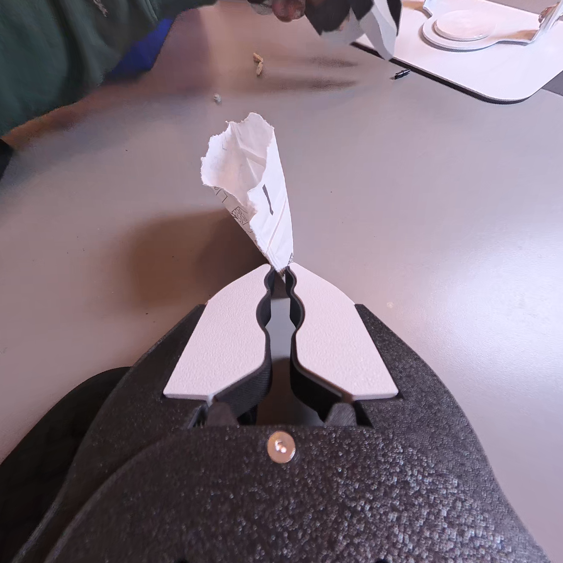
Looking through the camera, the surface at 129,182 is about 0.230 meters away.
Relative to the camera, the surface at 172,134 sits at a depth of 0.254 meters.
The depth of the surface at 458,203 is 0.186 meters.
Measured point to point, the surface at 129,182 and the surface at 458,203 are 0.293 meters apart.
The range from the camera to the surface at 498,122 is 0.217 meters.
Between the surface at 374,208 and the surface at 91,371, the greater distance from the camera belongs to the surface at 374,208.
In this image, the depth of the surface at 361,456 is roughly 0.048 meters.
